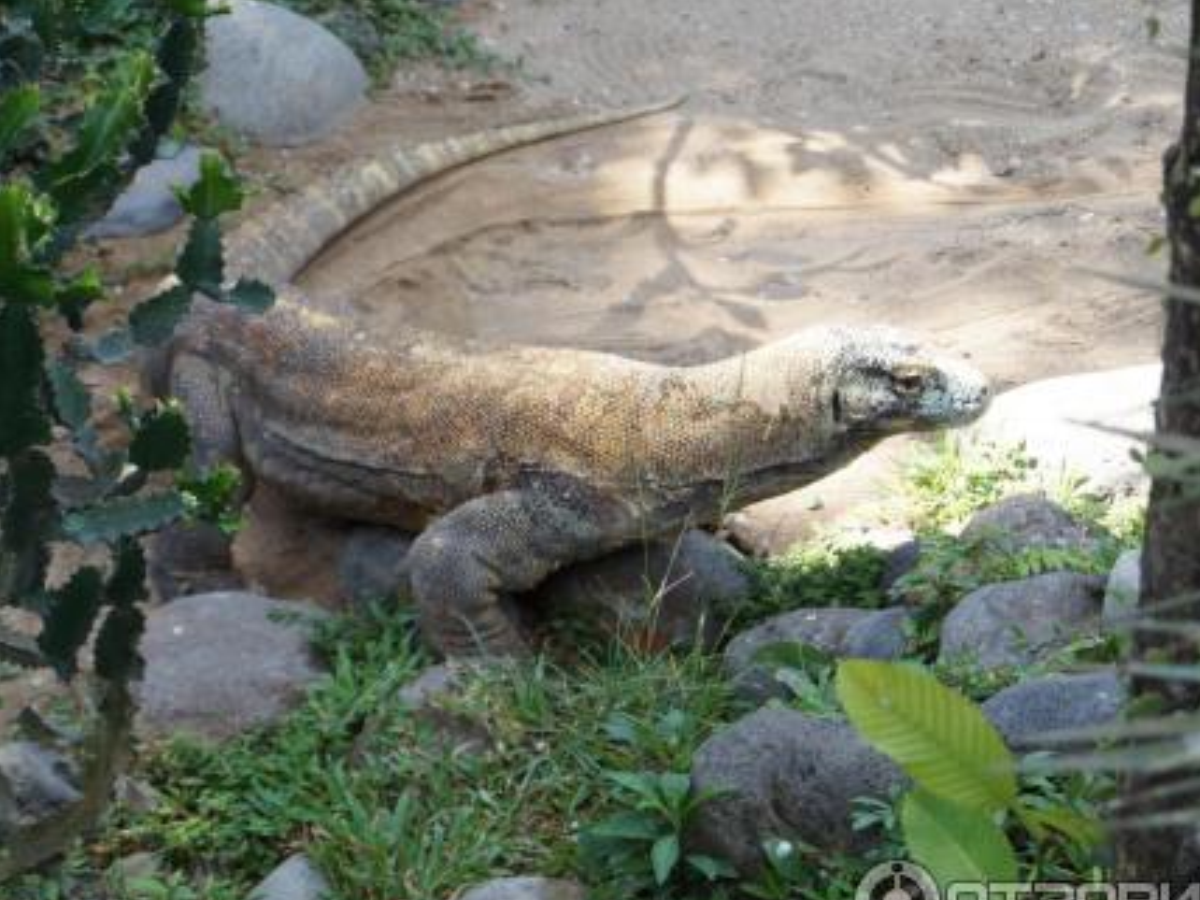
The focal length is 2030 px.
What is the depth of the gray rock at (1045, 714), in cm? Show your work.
Edge pixels: (986, 717), (1125, 689)
Real size ≈ 25.7 cm
Apparent size = √((1125 − 986)² + (717 − 689)²) = 142 px
Depth = focal length × real size ÷ apparent size = 2030 × 25.7 ÷ 142 = 367.4 cm
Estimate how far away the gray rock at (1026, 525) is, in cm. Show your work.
Edge pixels: (958, 534), (1089, 527)
Real size ≈ 33.0 cm
Apparent size = √((1089 − 958)² + (534 − 527)²) = 131 px
Depth = focal length × real size ÷ apparent size = 2030 × 33.0 ÷ 131 = 511.4 cm
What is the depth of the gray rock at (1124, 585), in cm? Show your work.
Edge pixels: (1127, 549), (1118, 623)
Real size ≈ 15.3 cm
Apparent size = √((1127 − 1118)² + (623 − 549)²) = 75 px
Depth = focal length × real size ÷ apparent size = 2030 × 15.3 ÷ 75 = 414.1 cm
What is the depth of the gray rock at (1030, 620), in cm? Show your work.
Edge pixels: (938, 638), (1101, 606)
Real size ≈ 36.3 cm
Apparent size = √((1101 − 938)² + (638 − 606)²) = 166 px
Depth = focal length × real size ÷ apparent size = 2030 × 36.3 ÷ 166 = 443.9 cm
